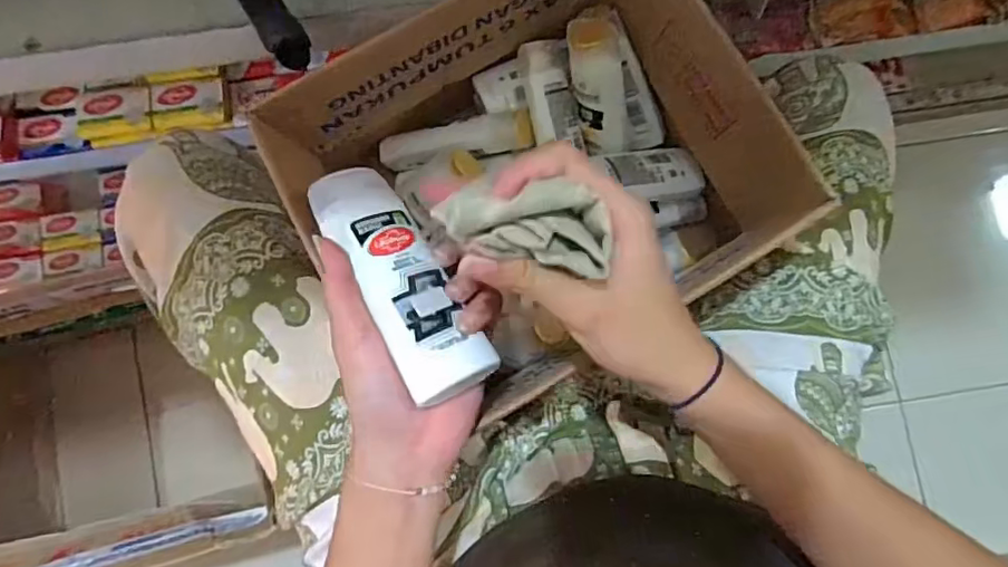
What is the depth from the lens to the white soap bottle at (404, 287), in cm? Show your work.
Edges: (339, 170), (462, 392)
Actual size parallel to the image plane ~ 13.3 cm
Apparent size = sqrt((462 - 339)**2 + (392 - 170)**2) = 254 px
Focal length ~ 630 px
Depth = focal length * actual size / apparent size = 630 * 13.3 / 254 = 33.0 cm
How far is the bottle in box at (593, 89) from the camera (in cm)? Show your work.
Edges: (590, 8), (604, 153)
Actual size parallel to the image plane ~ 11.2 cm
Apparent size = sqrt((604 - 590)**2 + (153 - 8)**2) = 146 px
Depth = focal length * actual size / apparent size = 630 * 11.2 / 146 = 48.3 cm
